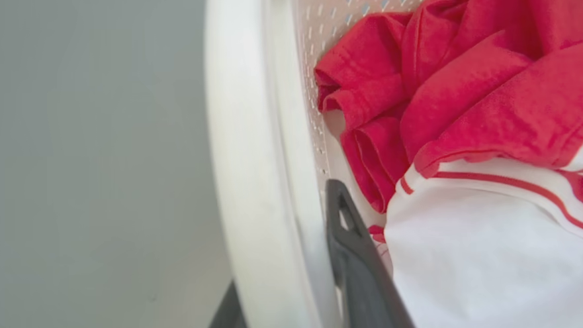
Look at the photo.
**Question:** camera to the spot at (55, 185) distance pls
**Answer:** 21.1 centimetres

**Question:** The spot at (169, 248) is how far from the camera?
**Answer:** 20.8 centimetres

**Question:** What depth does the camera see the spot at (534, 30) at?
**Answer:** 14.2 centimetres

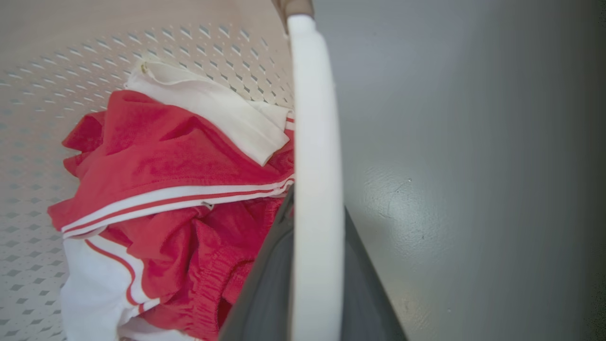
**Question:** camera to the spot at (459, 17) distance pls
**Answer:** 19.3 centimetres

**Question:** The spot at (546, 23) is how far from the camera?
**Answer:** 17.7 centimetres

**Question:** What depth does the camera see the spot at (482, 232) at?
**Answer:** 17.3 centimetres

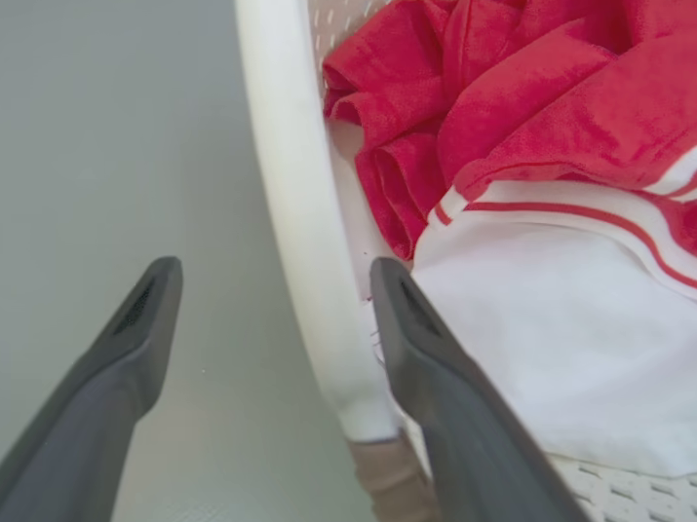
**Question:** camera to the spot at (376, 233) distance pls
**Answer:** 19.1 centimetres

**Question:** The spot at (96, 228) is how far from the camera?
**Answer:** 20.7 centimetres

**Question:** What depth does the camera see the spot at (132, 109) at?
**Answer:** 21.3 centimetres

